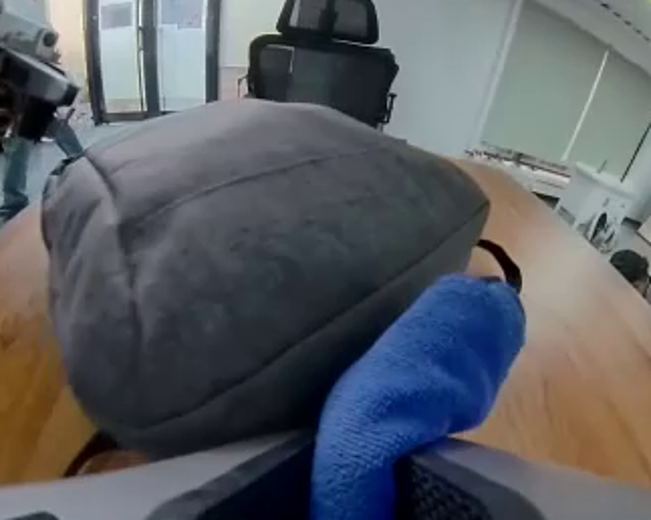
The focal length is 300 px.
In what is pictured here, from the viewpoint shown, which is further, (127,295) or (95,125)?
(95,125)

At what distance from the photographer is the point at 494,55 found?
9.959 ft

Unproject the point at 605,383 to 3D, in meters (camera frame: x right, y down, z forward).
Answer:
(0.289, 0.125, 0.228)

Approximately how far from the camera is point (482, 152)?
374.1 centimetres

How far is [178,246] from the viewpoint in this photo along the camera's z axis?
0.102 meters

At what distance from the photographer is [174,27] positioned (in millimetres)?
2975

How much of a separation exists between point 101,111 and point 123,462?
15.424ft

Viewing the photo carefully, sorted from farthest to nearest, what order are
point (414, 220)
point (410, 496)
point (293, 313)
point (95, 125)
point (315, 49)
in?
point (95, 125) > point (315, 49) > point (414, 220) > point (293, 313) > point (410, 496)

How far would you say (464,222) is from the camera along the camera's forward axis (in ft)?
0.608

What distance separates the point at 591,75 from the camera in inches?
120.88

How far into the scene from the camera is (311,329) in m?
0.105

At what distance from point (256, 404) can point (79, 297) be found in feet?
0.265

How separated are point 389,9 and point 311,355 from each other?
3.929 m

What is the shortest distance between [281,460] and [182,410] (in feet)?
0.119

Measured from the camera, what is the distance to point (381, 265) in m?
0.128

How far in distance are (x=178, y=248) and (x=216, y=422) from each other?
60mm

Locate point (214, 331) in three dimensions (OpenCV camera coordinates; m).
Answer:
(-0.036, 0.023, 0.094)

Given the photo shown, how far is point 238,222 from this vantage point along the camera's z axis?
11.2 cm

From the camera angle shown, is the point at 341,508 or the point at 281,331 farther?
the point at 281,331

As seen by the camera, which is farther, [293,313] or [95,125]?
[95,125]

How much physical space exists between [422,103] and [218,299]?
4014 millimetres

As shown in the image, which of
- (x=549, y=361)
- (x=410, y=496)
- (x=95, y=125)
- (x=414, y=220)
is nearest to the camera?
(x=410, y=496)

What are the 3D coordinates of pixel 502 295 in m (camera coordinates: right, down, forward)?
(0.070, 0.013, 0.109)
